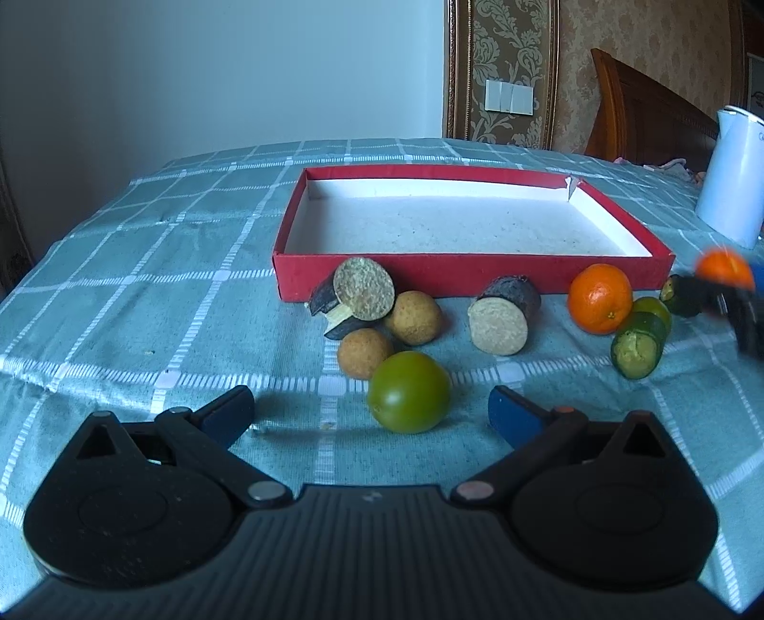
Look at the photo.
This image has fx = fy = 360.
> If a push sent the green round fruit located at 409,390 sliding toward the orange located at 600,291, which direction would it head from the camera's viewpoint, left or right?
right
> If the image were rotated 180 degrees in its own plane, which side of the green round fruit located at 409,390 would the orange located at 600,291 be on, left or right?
left
